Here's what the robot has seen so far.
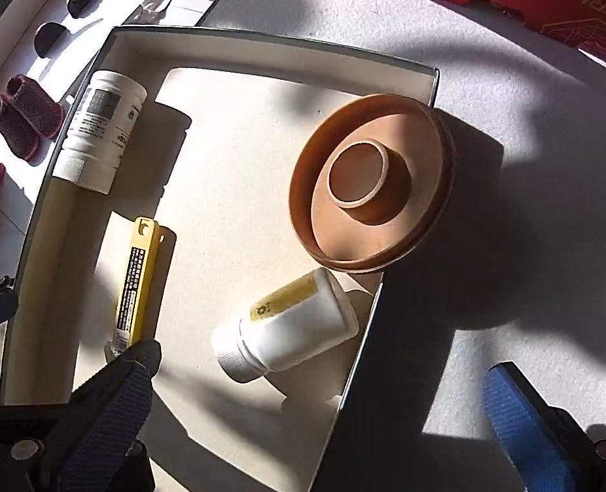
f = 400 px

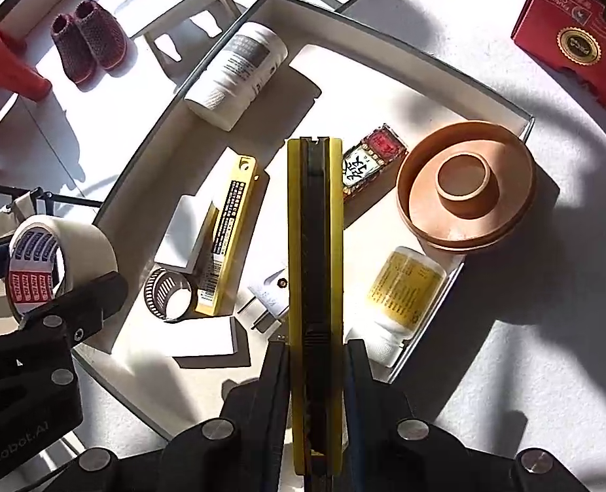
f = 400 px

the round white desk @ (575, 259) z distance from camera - 9.1 in
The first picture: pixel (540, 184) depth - 7.6 in
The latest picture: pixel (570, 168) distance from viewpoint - 9.5 in
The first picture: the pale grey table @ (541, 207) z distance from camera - 7.6 in
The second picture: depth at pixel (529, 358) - 8.9 in
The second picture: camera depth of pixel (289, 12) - 10.2 in
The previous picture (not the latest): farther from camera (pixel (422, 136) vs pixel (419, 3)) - Pixel (419, 3)
